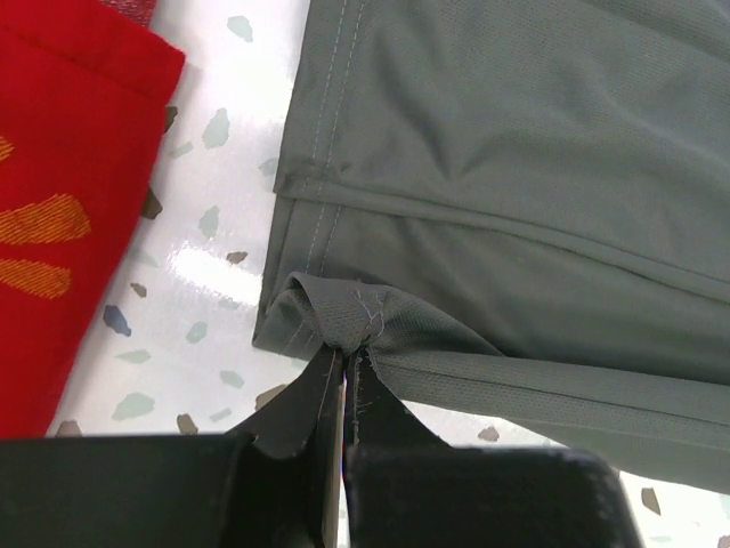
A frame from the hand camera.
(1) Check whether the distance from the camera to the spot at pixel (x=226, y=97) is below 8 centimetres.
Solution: no
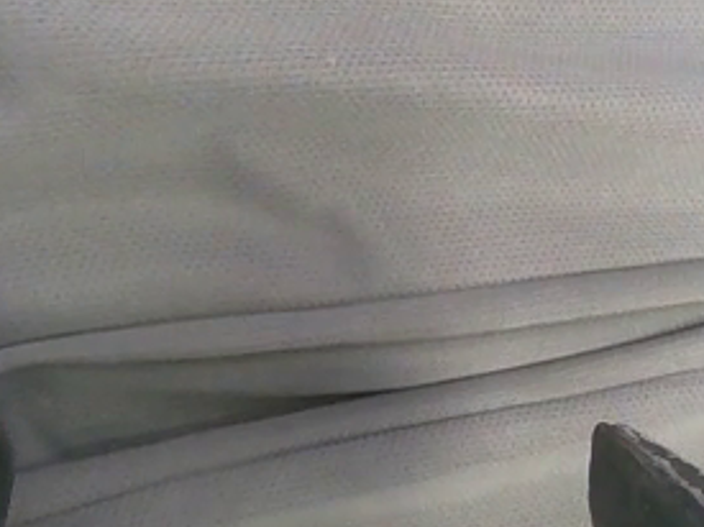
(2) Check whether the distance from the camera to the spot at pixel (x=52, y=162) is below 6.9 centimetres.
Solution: no
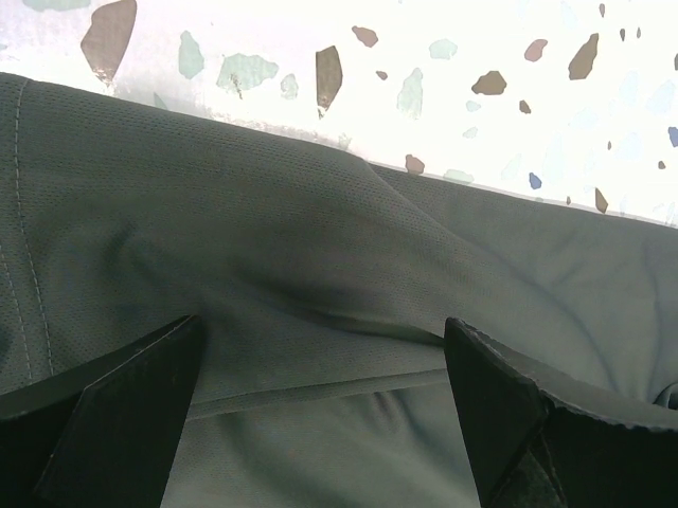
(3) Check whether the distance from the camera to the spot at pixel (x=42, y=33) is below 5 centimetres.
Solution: no
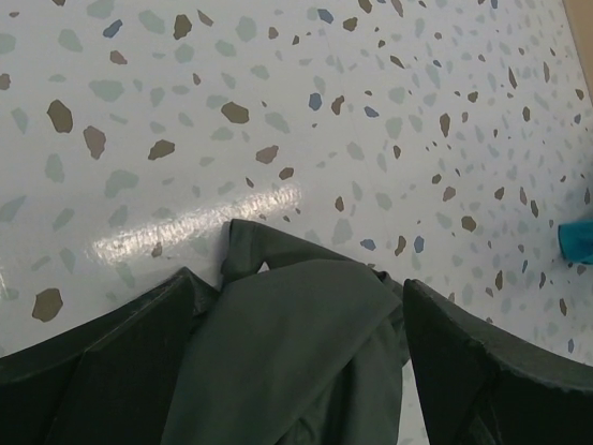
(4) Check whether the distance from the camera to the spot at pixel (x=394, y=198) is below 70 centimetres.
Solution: yes
